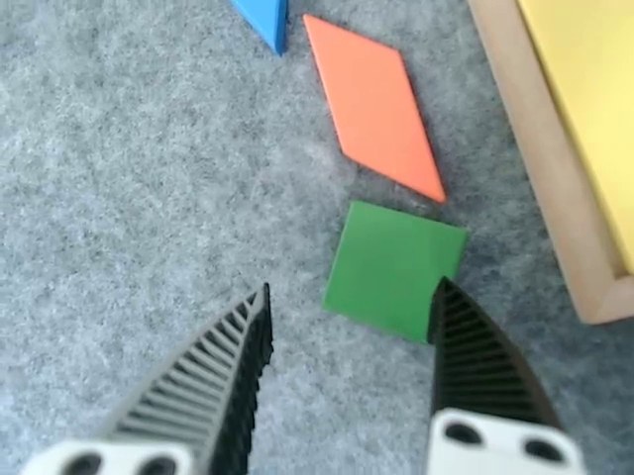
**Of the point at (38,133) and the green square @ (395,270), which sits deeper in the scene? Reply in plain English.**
Checking the point at (38,133) against the green square @ (395,270), the farther from the camera turns out to be the point at (38,133).

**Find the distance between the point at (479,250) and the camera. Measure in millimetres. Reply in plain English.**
The z-distance from the camera to the point at (479,250) is 137mm.

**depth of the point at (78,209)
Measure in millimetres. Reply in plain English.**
From the viewpoint of this photo, the point at (78,209) is 176mm away.

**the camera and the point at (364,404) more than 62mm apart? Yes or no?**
Yes.

